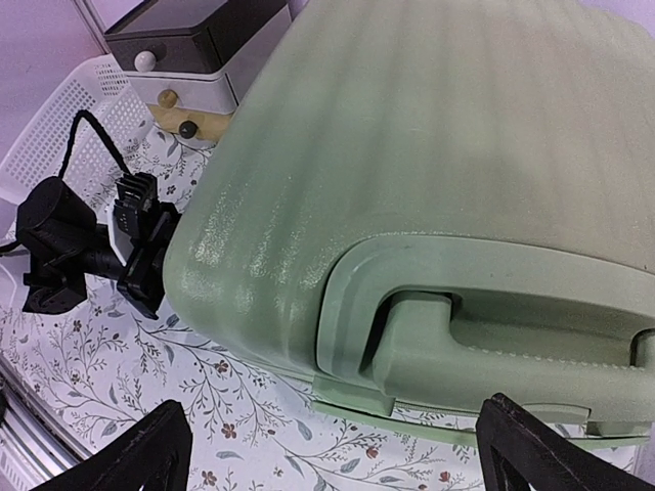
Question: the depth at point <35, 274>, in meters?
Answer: 0.263 m.

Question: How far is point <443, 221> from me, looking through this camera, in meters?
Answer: 0.141 m, roughly.

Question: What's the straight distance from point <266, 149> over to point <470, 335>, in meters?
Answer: They're about 0.132 m apart.

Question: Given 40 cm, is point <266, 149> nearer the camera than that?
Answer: Yes

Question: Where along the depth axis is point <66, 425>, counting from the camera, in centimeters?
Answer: I'd estimate 33.9 cm.

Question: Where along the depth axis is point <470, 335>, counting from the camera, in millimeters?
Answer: Approximately 143 mm.

